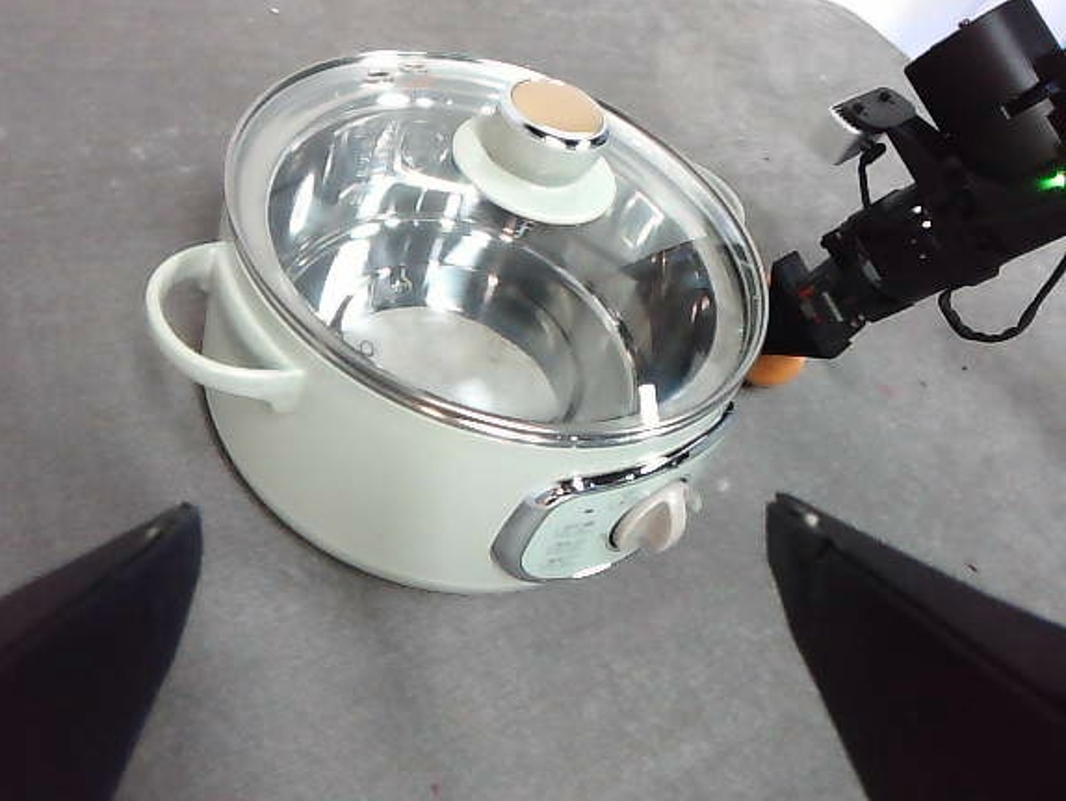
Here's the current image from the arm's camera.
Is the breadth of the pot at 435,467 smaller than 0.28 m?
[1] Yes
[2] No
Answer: [1]
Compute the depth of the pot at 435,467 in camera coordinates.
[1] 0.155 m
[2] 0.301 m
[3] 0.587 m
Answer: [2]
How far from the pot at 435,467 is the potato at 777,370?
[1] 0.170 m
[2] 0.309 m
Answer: [2]
